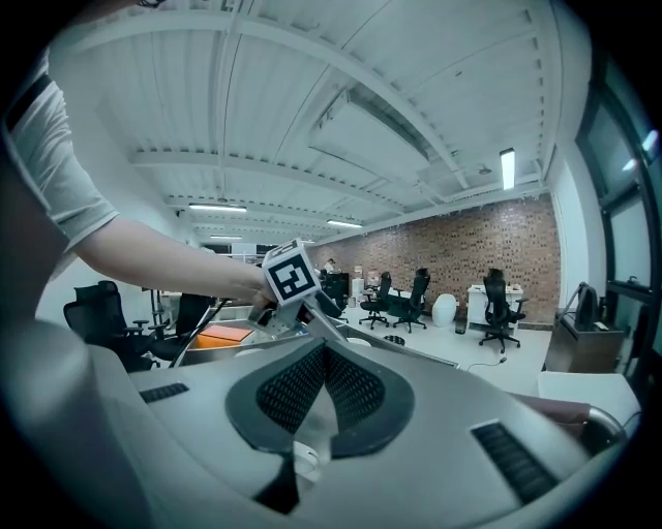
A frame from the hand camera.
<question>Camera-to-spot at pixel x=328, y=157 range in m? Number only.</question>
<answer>2.08</answer>
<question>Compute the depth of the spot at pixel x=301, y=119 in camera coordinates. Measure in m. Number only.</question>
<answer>1.36</answer>
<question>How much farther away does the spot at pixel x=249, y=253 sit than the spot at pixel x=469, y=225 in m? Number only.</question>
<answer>2.09</answer>
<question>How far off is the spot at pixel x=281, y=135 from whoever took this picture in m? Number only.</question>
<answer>1.60</answer>
